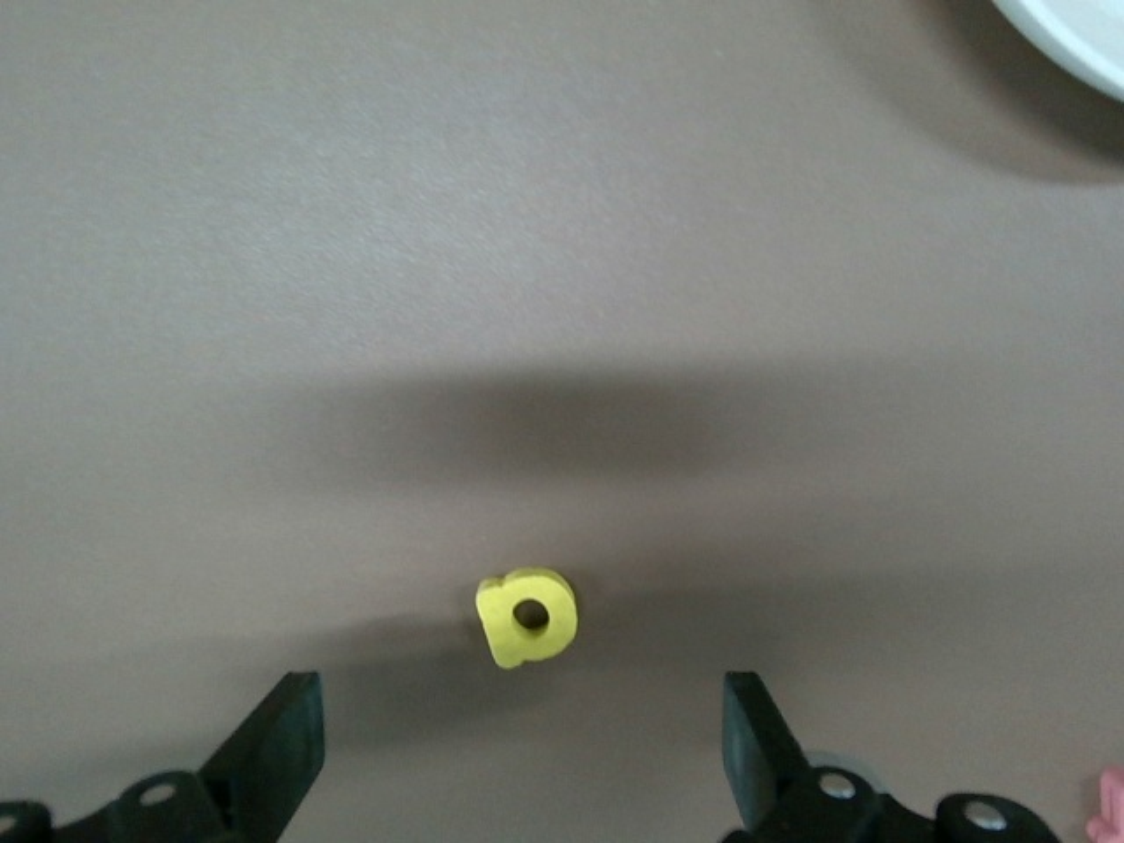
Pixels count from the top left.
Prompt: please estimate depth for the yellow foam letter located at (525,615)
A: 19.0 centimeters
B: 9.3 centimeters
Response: A

